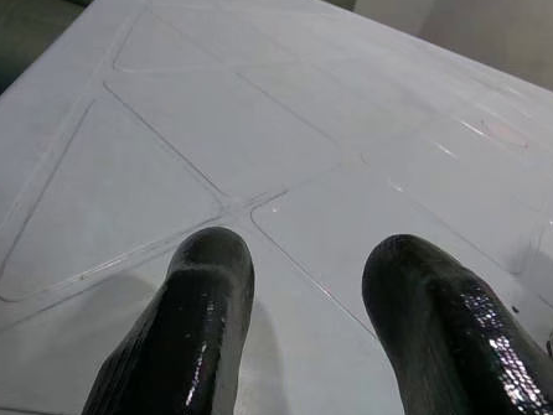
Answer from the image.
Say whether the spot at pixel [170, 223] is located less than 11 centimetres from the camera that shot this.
no
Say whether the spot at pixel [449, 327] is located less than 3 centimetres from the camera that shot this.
no
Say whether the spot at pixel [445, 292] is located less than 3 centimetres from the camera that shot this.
no
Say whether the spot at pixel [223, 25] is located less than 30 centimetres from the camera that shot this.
no
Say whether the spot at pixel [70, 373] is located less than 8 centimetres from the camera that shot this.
no
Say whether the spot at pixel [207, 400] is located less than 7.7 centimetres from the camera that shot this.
yes
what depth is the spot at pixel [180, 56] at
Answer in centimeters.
approx. 33.3 centimetres
